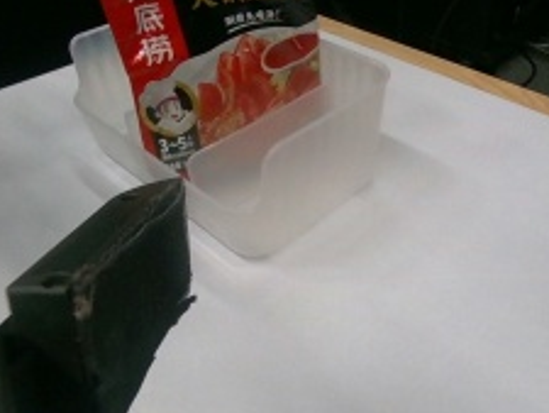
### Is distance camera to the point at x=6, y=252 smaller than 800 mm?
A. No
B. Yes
B. Yes

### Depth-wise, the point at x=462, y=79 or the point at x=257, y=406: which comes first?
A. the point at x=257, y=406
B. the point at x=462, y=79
A. the point at x=257, y=406

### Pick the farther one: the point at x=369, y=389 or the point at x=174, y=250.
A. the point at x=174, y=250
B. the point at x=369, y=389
B. the point at x=369, y=389

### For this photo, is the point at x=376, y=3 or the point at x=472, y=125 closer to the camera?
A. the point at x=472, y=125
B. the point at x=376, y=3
A. the point at x=472, y=125

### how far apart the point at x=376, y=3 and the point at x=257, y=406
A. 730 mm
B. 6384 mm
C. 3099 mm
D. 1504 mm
D. 1504 mm

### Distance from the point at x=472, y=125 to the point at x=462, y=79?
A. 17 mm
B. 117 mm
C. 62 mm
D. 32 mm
B. 117 mm

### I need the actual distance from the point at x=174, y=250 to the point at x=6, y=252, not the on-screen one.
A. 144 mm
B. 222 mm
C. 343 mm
C. 343 mm

